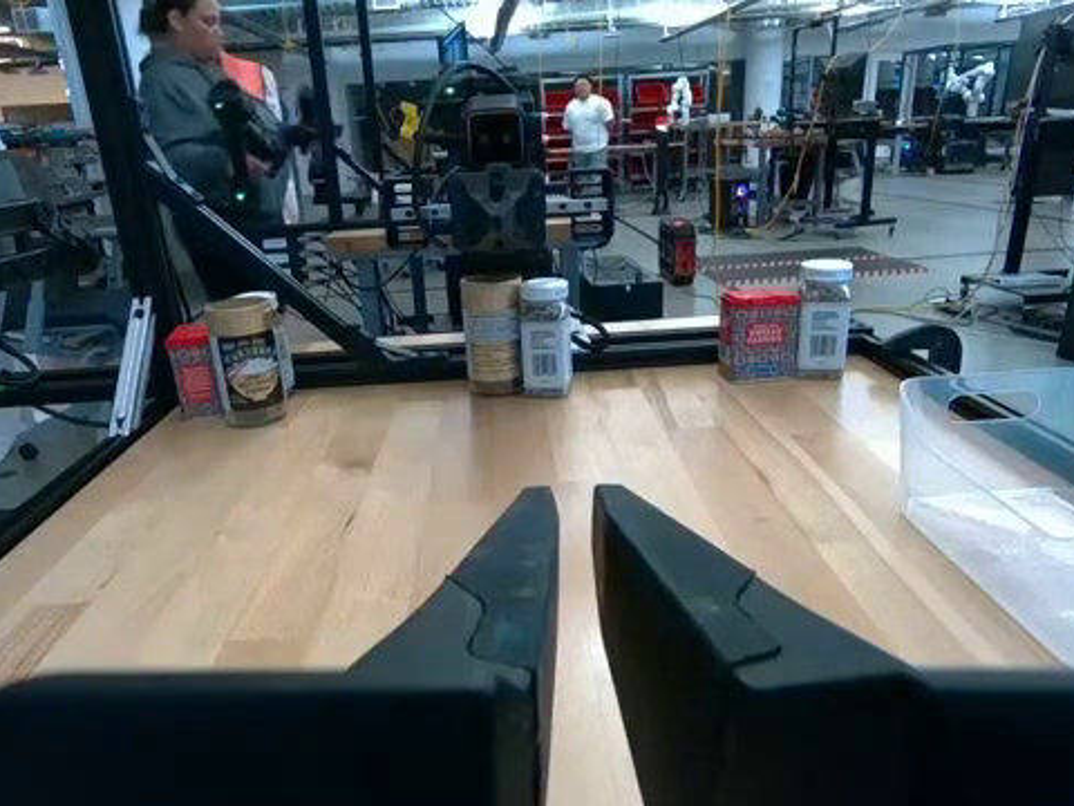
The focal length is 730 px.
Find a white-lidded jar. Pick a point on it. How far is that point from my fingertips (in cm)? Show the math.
Where the fingertips would meet: at (565, 531), depth ≈ 10.9 cm
White-lidded jar: at (826, 303), depth ≈ 66.7 cm
Ahead = object depth − fingertip depth = 66.7 − 10.9 = 55.8 cm
Right of the fingertips ≈ 29.4 cm
Down from the fingertips ≈ -11.4 cm
Distance = √(ahead² + right² + down²) = √(55.8² + 29.4² + (-11.4)²) = 64.1 cm
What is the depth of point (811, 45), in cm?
456.9
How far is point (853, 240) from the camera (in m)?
4.99
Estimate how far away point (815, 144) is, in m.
4.71
